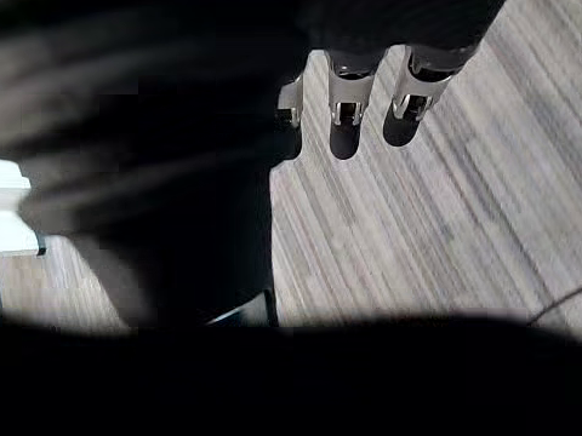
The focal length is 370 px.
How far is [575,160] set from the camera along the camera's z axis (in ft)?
1.715

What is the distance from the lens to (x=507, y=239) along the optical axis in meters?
0.582

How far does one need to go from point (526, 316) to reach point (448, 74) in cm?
57.8

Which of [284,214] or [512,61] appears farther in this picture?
[284,214]

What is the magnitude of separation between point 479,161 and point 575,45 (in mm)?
190

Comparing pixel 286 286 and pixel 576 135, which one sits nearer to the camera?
pixel 576 135

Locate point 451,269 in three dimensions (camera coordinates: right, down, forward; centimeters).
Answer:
(28.3, 9.2, 64.5)

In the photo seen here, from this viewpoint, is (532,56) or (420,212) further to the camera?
(420,212)

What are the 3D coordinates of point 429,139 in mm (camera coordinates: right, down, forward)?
(249, -139, 674)

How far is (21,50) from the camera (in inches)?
2.08

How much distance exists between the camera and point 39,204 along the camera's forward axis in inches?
2.69

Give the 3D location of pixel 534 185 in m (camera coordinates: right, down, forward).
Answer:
(0.363, -0.047, 0.559)

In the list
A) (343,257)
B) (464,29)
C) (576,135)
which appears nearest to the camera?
(464,29)

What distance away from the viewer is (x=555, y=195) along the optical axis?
1.765 feet

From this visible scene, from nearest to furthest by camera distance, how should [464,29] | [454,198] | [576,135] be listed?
[464,29] < [576,135] < [454,198]

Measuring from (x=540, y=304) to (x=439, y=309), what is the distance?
0.157 metres

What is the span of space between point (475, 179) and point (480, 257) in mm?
129

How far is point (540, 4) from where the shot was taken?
55.6 cm

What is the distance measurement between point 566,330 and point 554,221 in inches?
6.26

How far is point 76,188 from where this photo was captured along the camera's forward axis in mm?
64

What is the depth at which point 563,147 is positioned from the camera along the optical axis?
53.4cm

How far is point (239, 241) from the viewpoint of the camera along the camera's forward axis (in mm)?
77

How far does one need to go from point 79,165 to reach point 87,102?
18mm
